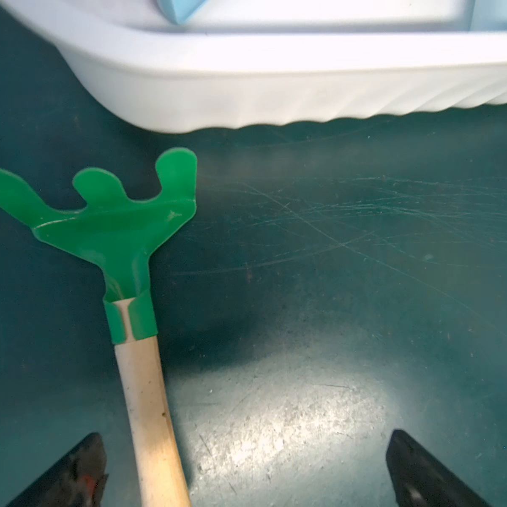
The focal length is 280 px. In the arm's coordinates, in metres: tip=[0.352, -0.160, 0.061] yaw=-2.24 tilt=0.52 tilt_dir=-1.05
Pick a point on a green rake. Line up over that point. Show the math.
Green rake: pixel (109, 219)
Going straight down, the gripper lands at: (227, 371)
Error right in the picture ≈ -0.054 m
Error up in the picture ≈ 0.070 m
Picture right, in the arm's axes = (cos(yaw), sin(yaw)) = (cos(-2.24), sin(-2.24)) = (-0.620, -0.784)
Picture up, in the arm's axes = (-sin(yaw), cos(yaw)) = (0.784, -0.620)
Move = error right × picture right + error up × picture up = -0.054 × (-0.620, -0.784) + 0.070 × (0.784, -0.620) = (0.088, -0.001) m
Goal = tip + move = (0.352, -0.160) + (0.088, -0.001) = (0.440, -0.161) m
Distance to move = √(0.088² + (-0.001)²) = 0.088 m
Lined up before moving (within 0.02 m)? 0.088 ≥ 0.02, so no
